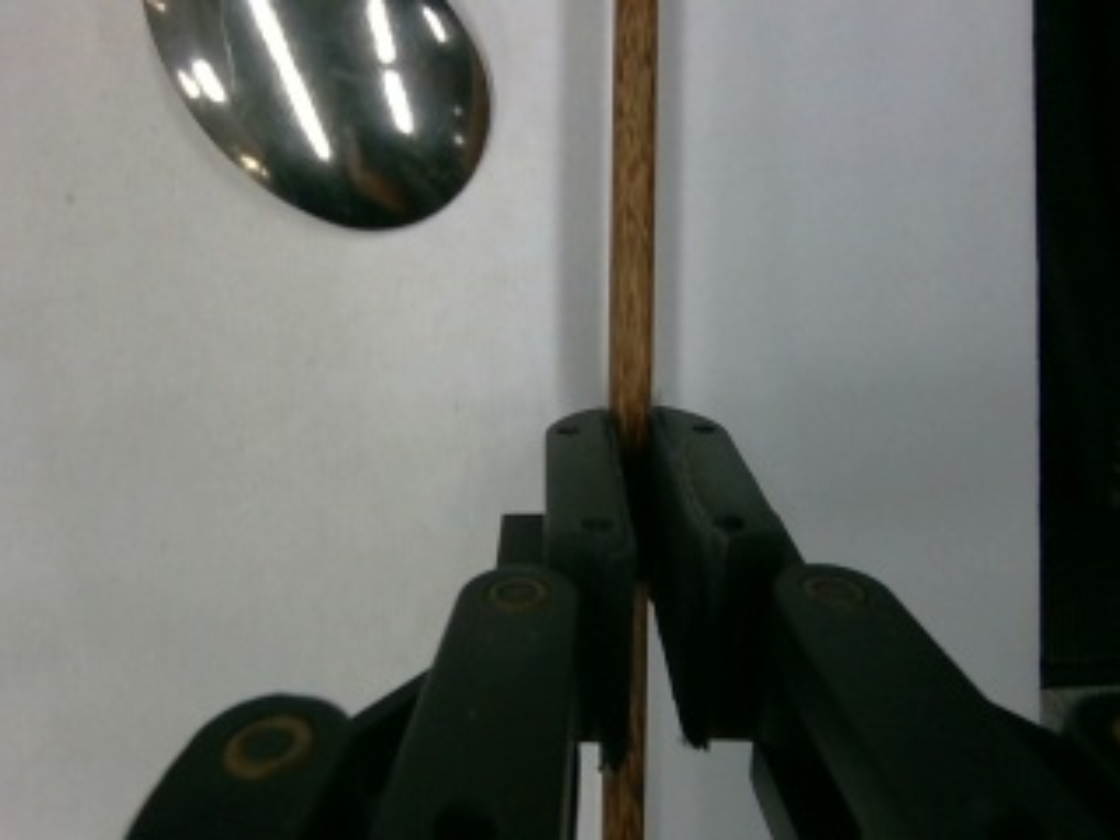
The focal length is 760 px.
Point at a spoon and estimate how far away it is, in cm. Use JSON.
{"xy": [334, 89], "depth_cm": 11.0}
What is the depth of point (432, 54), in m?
0.108
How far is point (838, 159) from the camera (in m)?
0.112
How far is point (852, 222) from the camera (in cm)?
11.3
